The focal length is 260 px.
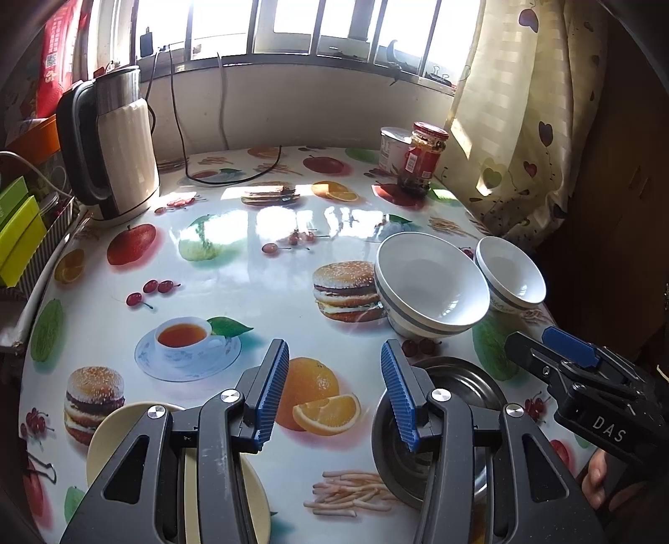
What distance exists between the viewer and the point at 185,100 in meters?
0.390

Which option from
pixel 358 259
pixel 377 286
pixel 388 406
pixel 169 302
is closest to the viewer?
pixel 388 406

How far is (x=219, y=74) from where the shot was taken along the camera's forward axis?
0.376 meters

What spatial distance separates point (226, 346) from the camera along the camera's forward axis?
0.213 m

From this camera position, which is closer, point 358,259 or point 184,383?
point 184,383

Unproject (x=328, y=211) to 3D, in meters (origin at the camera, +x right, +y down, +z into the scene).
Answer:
(-0.007, -0.102, 0.368)

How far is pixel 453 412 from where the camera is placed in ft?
0.216

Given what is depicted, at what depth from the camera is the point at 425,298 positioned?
0.809 ft

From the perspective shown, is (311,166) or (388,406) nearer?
(388,406)

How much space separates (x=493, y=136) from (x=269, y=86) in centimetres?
51.4

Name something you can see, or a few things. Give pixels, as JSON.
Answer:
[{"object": "plate", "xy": [105, 435]}]

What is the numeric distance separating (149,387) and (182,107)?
55.9cm

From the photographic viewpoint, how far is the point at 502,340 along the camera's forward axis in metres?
0.258

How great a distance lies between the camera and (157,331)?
0.206m

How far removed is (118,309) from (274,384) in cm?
24.3

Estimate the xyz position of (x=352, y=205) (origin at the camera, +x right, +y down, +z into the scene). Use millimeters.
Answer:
(31, -118, 390)

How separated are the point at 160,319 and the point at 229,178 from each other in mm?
288

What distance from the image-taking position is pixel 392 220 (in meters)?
0.379
